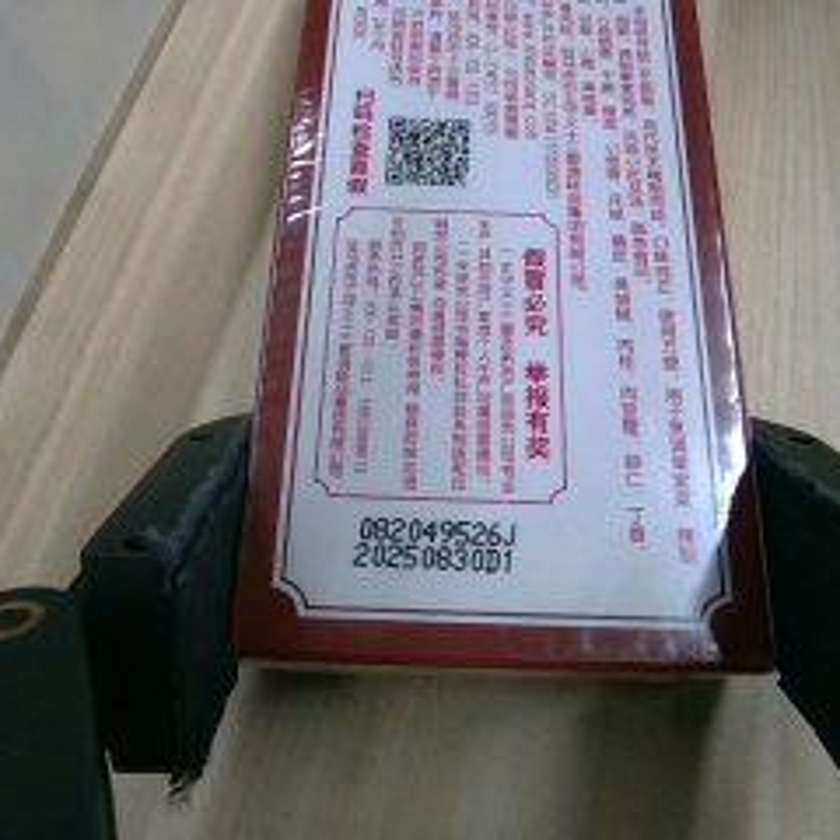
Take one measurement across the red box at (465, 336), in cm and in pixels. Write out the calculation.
Physical size ≈ 5.0 cm
Edges: (267, 336), (733, 336)
Apparent size = 733 - 267 = 466 px
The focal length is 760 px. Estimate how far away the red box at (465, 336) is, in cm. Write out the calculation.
Depth = focal length * physical size / apparent size = 760 * 5.0 / 466 = 8.2 cm
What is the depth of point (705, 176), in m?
0.090
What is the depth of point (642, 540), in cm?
7.5
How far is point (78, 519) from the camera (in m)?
0.109
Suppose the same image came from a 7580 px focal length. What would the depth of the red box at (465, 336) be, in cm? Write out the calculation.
Depth = focal length * physical size / apparent size = 7580 * 5.0 / 466 = 81.3 cm
